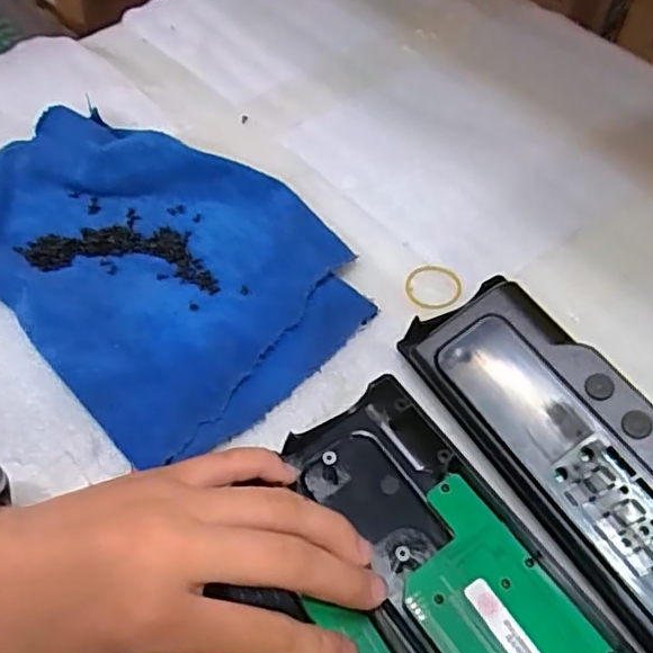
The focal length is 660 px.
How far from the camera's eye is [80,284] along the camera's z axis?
35.9cm

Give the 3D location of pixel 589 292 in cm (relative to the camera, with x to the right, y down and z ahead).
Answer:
(14.6, -1.9, 36.5)

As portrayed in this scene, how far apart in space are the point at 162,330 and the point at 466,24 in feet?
1.181

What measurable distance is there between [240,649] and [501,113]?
35.6cm

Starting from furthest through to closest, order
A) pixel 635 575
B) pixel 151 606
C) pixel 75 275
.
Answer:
pixel 75 275
pixel 635 575
pixel 151 606

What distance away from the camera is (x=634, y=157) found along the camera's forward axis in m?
0.418

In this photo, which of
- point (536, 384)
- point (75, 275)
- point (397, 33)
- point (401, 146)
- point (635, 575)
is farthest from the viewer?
point (397, 33)

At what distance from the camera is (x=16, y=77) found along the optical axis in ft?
1.483

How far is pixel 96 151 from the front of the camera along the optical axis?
1.266ft

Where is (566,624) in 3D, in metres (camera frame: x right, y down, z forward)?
(0.095, 0.118, 0.260)

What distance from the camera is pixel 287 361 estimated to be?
0.334 meters

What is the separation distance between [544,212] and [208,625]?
11.60 inches

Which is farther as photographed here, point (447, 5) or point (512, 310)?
point (447, 5)

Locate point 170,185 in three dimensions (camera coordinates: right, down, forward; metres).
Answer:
(-0.092, -0.084, 0.392)

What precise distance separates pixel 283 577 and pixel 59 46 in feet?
1.366

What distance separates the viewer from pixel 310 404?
0.325 metres

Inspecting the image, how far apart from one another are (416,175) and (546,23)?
191 millimetres

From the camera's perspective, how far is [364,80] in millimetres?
462

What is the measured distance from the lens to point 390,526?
29.0cm

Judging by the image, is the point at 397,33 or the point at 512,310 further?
the point at 397,33

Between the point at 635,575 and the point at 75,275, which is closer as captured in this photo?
the point at 635,575

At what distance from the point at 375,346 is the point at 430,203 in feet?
0.355

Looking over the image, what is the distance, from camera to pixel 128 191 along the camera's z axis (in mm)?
392
